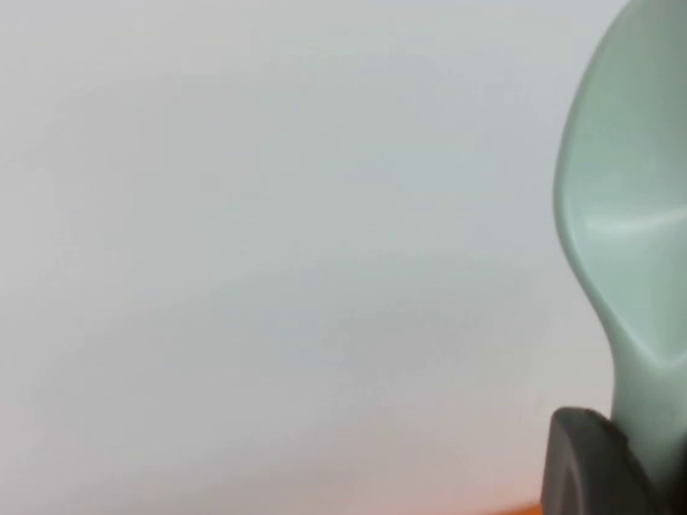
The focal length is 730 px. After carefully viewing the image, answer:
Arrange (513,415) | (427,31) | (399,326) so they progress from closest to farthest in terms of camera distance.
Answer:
1. (427,31)
2. (399,326)
3. (513,415)

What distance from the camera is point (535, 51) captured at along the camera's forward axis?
0.28 meters

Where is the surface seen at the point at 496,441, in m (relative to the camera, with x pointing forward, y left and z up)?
(0.337, -0.071, -0.085)

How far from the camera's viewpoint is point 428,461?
1.063 feet

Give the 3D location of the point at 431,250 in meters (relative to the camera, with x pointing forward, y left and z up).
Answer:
(0.289, -0.035, 0.003)

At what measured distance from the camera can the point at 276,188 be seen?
263mm

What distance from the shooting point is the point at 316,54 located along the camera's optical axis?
0.834 feet

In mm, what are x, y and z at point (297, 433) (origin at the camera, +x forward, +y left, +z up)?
(295, 19, -72)

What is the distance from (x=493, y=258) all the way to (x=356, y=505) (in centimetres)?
12.3

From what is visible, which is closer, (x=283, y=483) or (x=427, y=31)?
(x=427, y=31)

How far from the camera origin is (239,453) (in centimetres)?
29.0

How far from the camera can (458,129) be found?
0.28 metres

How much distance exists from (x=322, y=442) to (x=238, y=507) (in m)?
0.04

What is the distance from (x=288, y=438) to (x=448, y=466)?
0.08m

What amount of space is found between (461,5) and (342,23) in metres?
0.05

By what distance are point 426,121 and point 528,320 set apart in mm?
102

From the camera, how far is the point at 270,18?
0.25m

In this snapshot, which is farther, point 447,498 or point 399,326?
point 447,498

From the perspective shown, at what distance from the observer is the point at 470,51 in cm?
27.1

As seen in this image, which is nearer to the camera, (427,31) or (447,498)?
(427,31)

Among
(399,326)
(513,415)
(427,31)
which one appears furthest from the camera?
(513,415)

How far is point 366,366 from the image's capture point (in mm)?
295

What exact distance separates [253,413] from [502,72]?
162 mm
